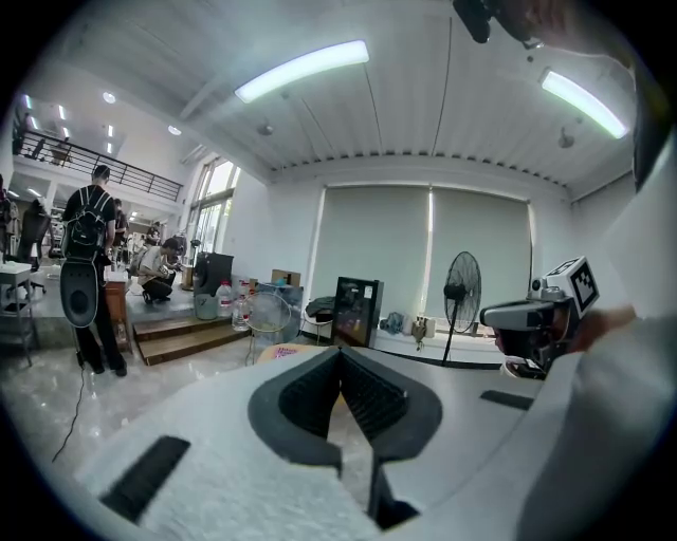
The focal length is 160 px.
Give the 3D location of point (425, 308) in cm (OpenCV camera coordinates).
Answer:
(125.6, 56.3, 208.2)

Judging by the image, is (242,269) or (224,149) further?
(242,269)

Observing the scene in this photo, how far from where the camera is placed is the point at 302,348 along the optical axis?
3.924 feet

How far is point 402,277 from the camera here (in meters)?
2.22

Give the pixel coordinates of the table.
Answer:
(277, 354)

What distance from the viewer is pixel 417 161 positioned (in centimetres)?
196.0

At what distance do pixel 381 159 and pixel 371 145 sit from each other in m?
0.28

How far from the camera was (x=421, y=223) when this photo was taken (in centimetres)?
217.9

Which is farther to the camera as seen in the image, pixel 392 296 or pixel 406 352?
pixel 392 296

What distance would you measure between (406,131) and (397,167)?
1.863ft

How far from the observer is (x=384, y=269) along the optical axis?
2310 millimetres

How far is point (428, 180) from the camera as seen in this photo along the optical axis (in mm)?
2035

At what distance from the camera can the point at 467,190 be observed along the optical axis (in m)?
1.95

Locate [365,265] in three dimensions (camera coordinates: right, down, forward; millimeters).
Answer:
(420, -45, 2402)

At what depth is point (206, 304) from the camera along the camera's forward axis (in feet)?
5.99

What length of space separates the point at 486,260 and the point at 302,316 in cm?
295.0

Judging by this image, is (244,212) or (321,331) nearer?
(321,331)

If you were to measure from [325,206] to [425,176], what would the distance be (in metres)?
1.71
